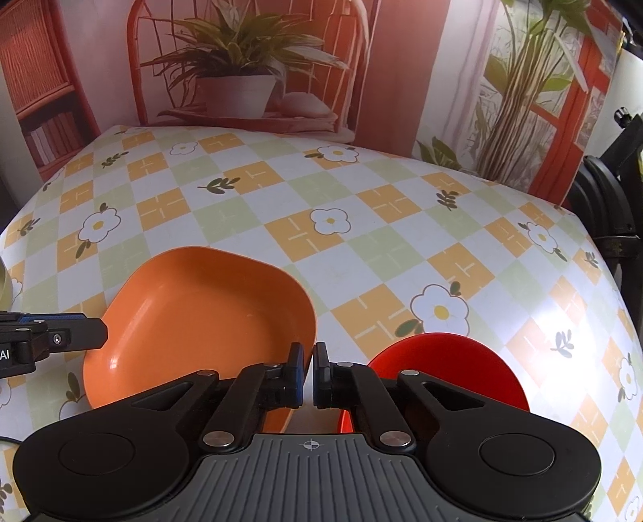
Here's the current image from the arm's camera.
In terms of distance from the camera, does the spot at <121, 219> exceed the red bowl at pixel <450, 370>? Write 1 for yes and 0 for no. -> 1
Determine whether the spot at <431, 123> is located at a distance greater than 30 centimeters from the camera. Write 1 for yes and 0 for no. -> 1
Where along the depth axis is the spot at <262, 234>, counting from the camera? -> Looks like 28.2 centimeters.
